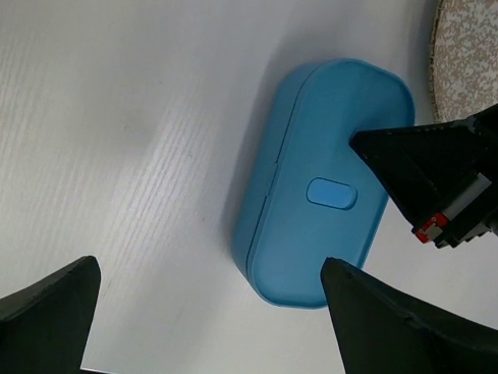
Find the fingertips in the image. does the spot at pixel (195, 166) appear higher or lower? higher
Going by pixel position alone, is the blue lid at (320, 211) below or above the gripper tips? above
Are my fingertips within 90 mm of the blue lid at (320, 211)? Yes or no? no
